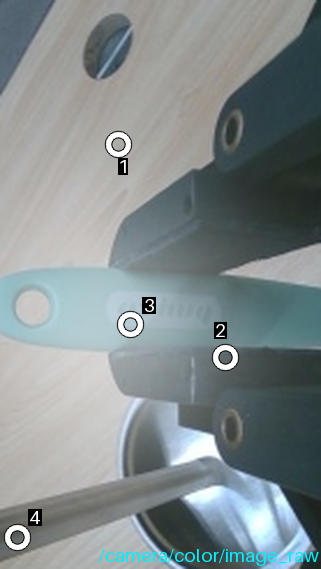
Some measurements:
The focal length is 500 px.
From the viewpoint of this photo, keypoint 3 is 99 mm away.
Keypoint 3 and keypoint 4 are 120 mm apart.
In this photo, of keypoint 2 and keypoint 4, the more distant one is keypoint 4.
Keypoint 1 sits 399 mm from the camera.
